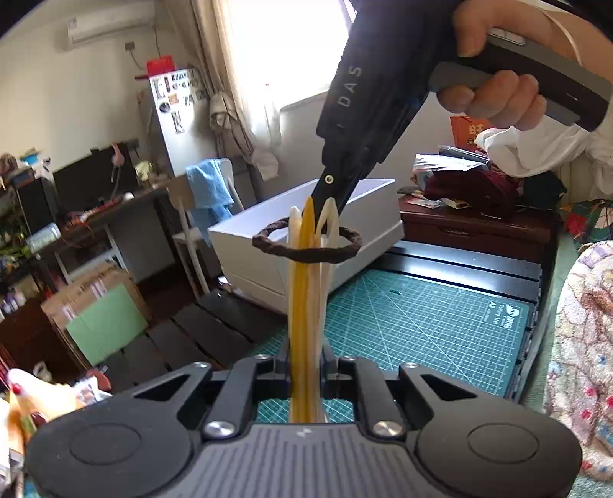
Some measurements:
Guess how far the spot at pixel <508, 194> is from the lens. roughly 52.3 cm
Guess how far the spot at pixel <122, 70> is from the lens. roughly 132.9 cm
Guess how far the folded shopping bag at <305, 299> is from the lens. roughly 10.6 cm
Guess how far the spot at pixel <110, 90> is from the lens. roughly 133.4 cm
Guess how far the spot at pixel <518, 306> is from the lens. roughly 28.6 cm
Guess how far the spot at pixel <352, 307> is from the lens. roughly 38.6 cm
